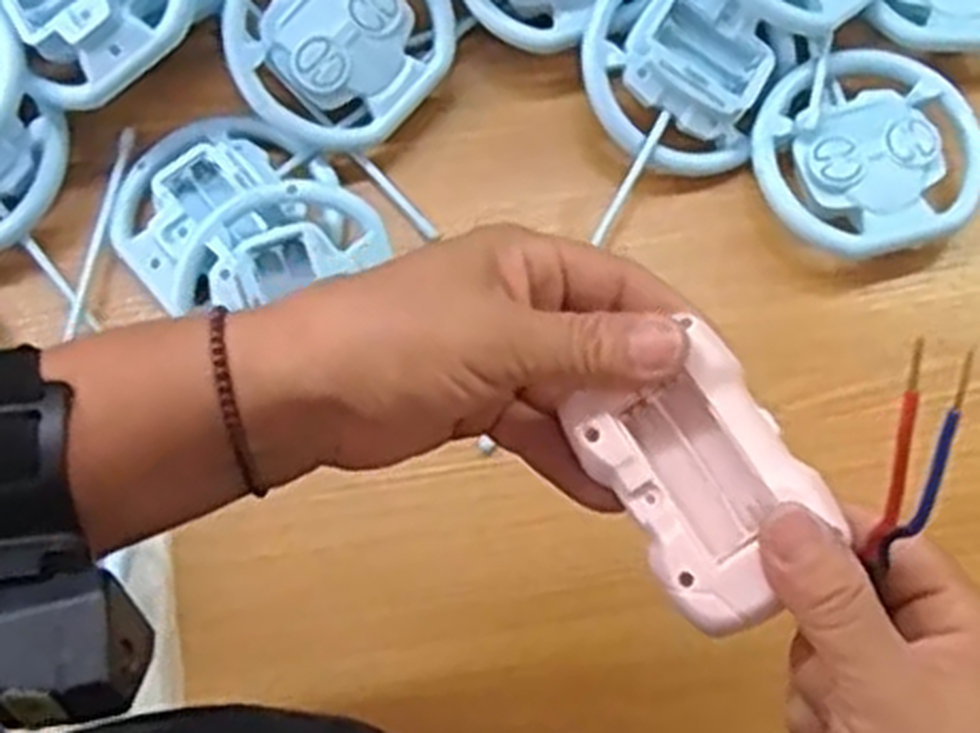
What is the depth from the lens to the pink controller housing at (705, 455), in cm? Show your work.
Opposite edges: (582, 393), (751, 627)
Real size across the view ≈ 8.1 cm
Size in the image = sqrt((751 - 582)^2 + (627 - 393)^2) = 289 px
Focal length ≈ 1240 px
Depth = focal length * real size / size in the image = 1240 * 8.1 / 289 = 34.8 cm
